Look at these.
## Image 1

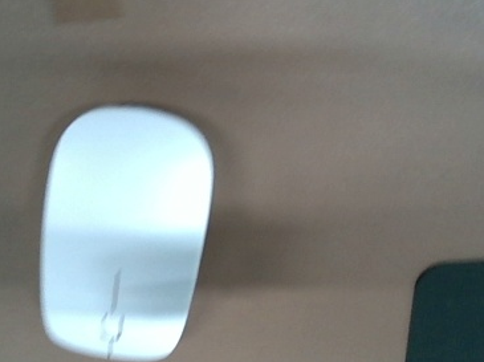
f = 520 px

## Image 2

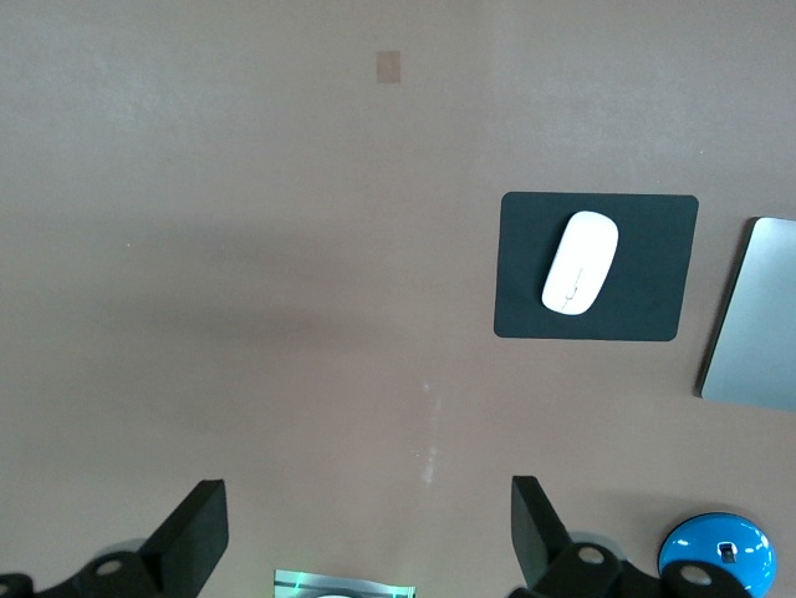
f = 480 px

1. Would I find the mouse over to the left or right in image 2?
right
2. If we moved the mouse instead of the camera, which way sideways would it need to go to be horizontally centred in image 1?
right
